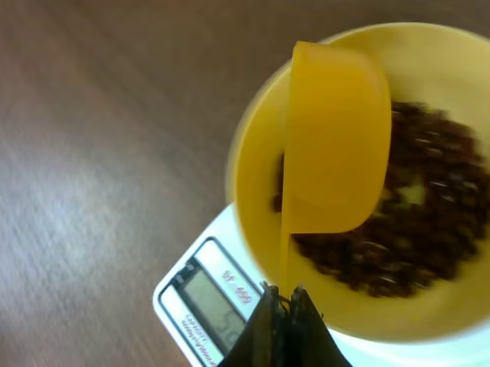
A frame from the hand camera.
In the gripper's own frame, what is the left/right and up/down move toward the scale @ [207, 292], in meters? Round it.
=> 0.05 meters left and 0.07 meters down
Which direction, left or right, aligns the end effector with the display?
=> left
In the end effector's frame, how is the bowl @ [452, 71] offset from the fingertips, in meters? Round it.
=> 0.06 meters right, 0.06 meters up and 0.07 meters forward
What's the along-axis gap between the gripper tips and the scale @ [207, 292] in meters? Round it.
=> 0.08 meters
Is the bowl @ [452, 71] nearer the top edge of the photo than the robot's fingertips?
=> yes
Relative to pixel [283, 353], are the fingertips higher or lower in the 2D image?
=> higher
